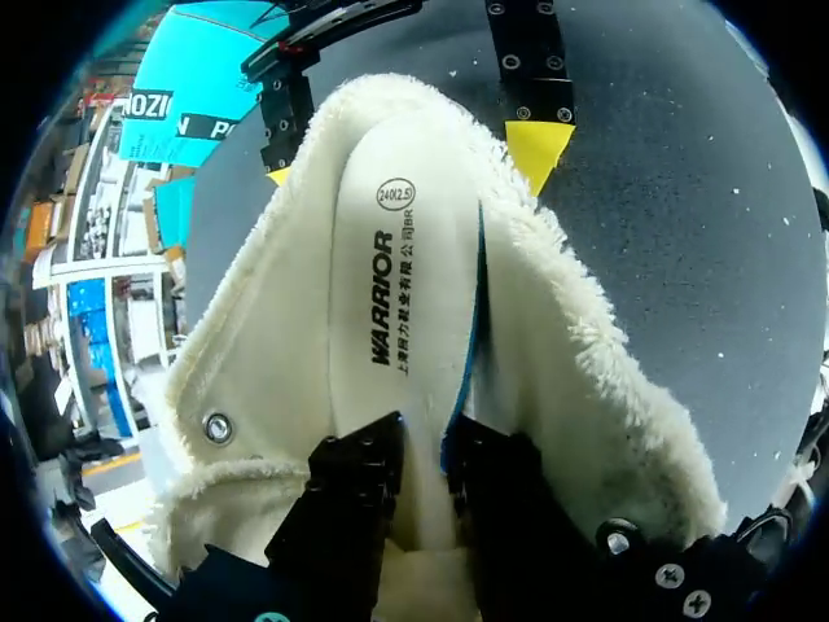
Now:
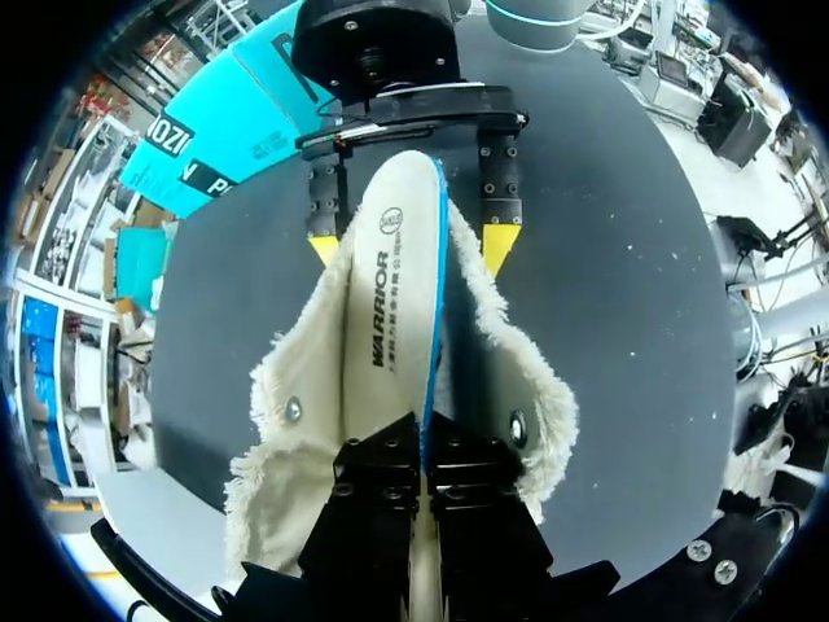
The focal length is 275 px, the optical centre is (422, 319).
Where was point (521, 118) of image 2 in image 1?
out of view
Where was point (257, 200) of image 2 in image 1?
[257, 130]
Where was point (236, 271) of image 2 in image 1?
[242, 211]
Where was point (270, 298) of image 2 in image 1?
hidden
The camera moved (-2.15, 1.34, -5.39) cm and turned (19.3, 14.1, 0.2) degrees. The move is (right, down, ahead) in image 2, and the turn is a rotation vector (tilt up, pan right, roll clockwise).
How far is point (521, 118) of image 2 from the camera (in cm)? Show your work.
Same point in image 1: out of view, so can't triangulate
Depth by eye ≈ 10.3 cm
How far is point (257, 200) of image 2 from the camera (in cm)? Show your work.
Same point in image 1: (257, 130)
Lens distortion: too large to triangulate
Depth by eye ≈ 23.5 cm
